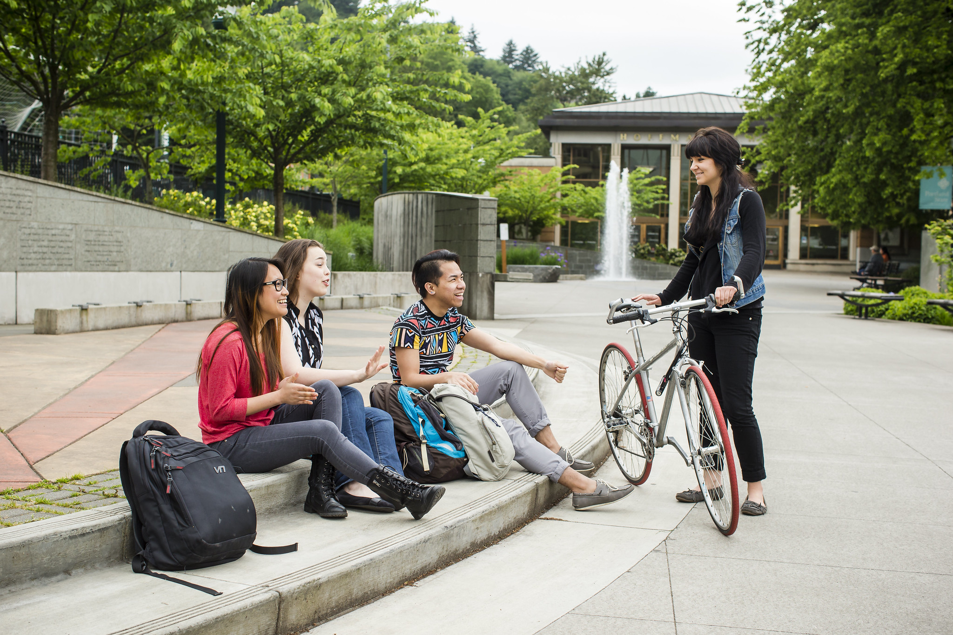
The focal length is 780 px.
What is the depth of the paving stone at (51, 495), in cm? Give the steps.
Edge pixels: (32, 497), (74, 492)
Physical size ≈ 18.9 cm
Size in pixels = √((74 − 32)² + (497 − 492)²) = 42 px
Depth = focal length × physical size / size in pixels = 780 × 18.9 / 42 = 351.0 cm
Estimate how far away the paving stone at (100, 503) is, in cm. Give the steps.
Edge pixels: (81, 507), (124, 498)
Physical size ≈ 19.2 cm
Size in pixels = √((124 − 81)² + (507 − 498)²) = 44 px
Depth = focal length × physical size / size in pixels = 780 × 19.2 / 44 = 340.4 cm
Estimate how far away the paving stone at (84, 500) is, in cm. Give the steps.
Edge pixels: (58, 503), (109, 497)
Physical size ≈ 22.7 cm
Size in pixels = √((109 − 58)² + (503 − 497)²) = 51 px
Depth = focal length × physical size / size in pixels = 780 × 22.7 / 51 = 347.2 cm
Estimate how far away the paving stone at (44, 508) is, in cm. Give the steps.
Edge pixels: (19, 506), (72, 510)
Physical size ≈ 22.6 cm
Size in pixels = √((72 − 19)² + (510 − 506)²) = 53 px
Depth = focal length × physical size / size in pixels = 780 × 22.6 / 53 = 332.6 cm
